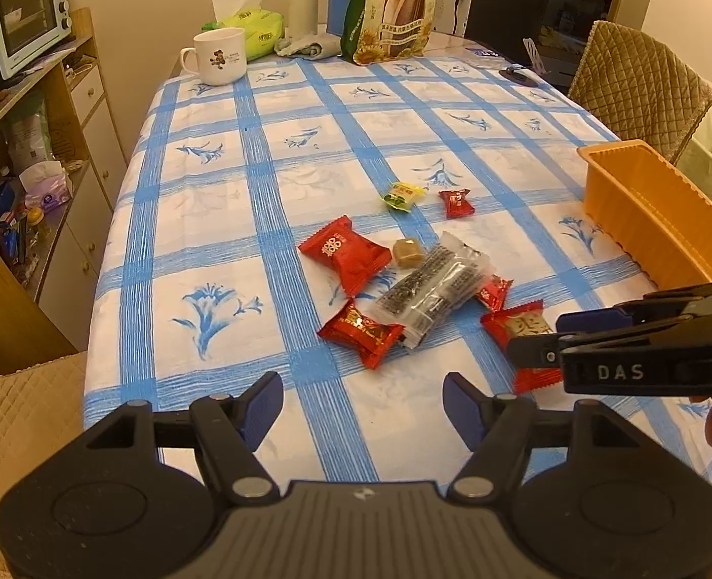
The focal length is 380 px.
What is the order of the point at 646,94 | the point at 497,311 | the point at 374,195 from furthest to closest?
the point at 646,94
the point at 374,195
the point at 497,311

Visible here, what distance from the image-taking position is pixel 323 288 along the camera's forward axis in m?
0.274

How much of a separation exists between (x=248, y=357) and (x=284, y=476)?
0.266ft

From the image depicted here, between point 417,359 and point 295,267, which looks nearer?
point 417,359

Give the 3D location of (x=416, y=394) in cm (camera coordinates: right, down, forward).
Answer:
(3.7, 6.5, 22.7)

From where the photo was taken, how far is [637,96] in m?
0.728

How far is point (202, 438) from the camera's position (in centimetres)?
7.8

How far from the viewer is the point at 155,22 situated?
89.9 centimetres

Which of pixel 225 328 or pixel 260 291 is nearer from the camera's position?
pixel 225 328

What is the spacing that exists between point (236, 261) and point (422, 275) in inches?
5.60

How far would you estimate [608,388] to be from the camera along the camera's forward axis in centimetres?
13.1

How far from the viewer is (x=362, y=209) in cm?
33.0

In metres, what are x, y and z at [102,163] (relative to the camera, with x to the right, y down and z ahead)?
(-0.853, -0.419, 1.008)

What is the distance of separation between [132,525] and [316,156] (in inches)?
14.99

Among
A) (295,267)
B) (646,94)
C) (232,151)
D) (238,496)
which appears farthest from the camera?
(646,94)

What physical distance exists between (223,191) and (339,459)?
0.861 feet

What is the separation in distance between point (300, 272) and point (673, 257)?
0.340 meters

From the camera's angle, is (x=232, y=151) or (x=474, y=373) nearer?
(x=474, y=373)

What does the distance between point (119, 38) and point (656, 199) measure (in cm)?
151.7

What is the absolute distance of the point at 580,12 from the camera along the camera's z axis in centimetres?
282.0

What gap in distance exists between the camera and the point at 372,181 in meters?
0.359

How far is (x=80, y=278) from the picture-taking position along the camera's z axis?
0.819 metres

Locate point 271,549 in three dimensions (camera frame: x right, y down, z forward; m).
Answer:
(-0.013, 0.039, 0.046)
